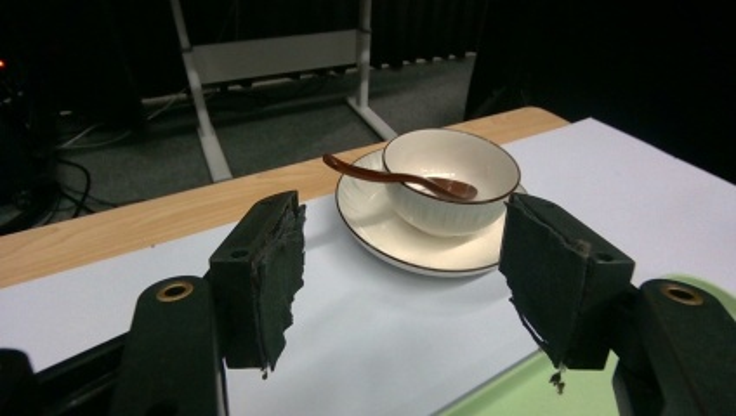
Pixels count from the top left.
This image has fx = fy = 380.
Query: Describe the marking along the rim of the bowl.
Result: A thin dark brown line
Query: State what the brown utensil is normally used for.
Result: It is used for scooping up and eating food such as soup.
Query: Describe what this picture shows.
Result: Two dark gripper fingers reach toward a cream bowl with a brown spoon in it, sitting on a matching plate on a table with a white covering.
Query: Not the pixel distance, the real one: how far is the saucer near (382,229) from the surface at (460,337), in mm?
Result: 114
